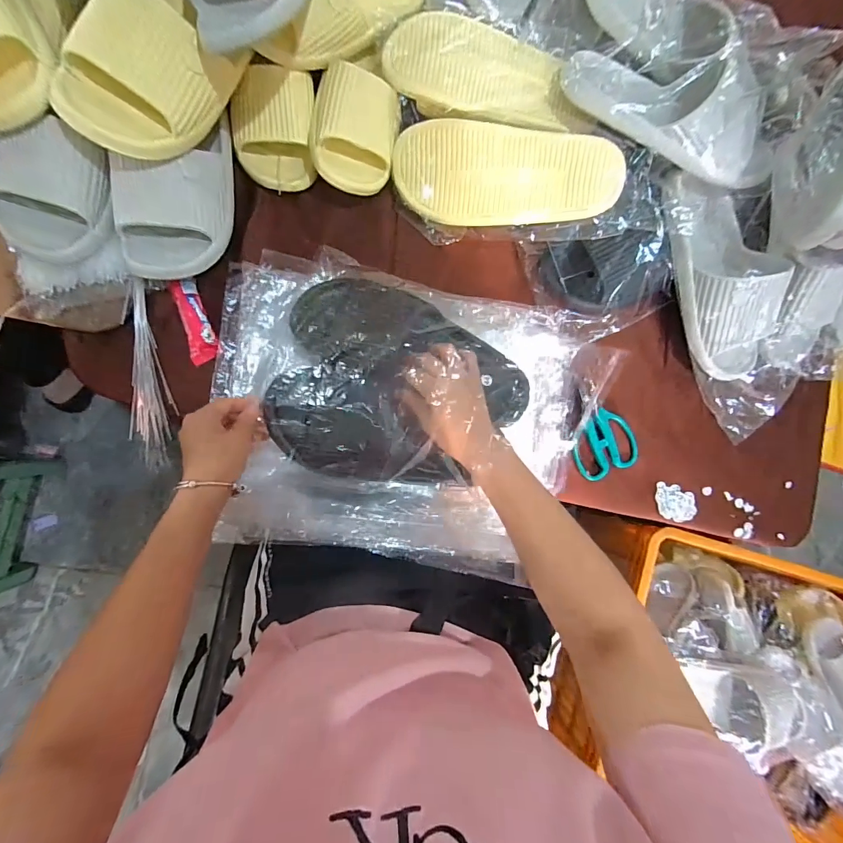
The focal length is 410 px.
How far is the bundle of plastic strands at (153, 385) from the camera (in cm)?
46.3
